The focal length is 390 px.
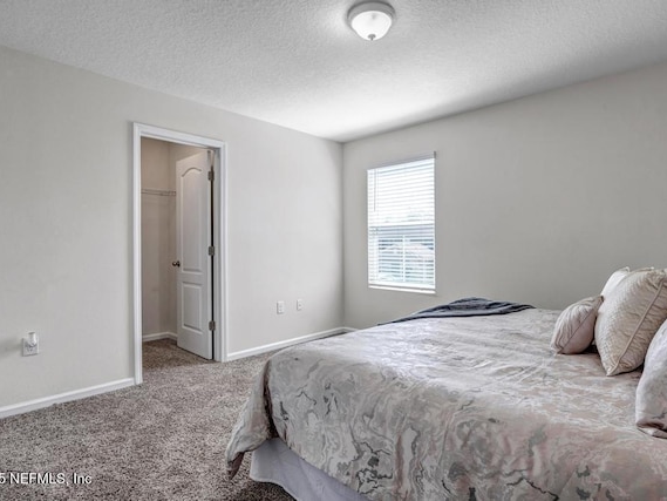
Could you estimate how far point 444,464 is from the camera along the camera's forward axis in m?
1.13

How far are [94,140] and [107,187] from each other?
1.17ft

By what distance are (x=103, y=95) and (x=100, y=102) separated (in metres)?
0.06

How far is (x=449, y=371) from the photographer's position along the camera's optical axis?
1.45 metres

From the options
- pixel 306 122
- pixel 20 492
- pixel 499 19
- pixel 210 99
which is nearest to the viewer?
pixel 20 492

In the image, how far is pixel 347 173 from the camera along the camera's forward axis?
16.1ft

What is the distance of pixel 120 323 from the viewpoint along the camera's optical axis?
3141 mm

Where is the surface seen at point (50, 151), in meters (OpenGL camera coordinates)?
(-1.99, 0.69, -2.78)

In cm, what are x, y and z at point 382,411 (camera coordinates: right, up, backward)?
(17, -54, -132)

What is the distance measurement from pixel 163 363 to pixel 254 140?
93.7 inches

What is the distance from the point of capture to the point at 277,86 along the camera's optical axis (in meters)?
3.20

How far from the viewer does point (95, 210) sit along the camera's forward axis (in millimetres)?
3001

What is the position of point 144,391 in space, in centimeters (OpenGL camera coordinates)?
(-145, -108, -303)

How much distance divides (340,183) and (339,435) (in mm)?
3825

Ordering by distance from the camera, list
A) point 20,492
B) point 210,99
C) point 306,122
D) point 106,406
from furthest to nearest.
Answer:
point 306,122 → point 210,99 → point 106,406 → point 20,492

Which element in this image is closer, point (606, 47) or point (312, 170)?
point (606, 47)

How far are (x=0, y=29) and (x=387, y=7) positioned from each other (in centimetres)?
233

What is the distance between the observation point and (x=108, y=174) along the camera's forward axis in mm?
3061

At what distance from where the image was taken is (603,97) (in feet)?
9.91

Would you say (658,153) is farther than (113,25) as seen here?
Yes

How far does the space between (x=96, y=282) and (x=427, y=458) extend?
281 centimetres

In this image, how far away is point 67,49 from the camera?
2626mm
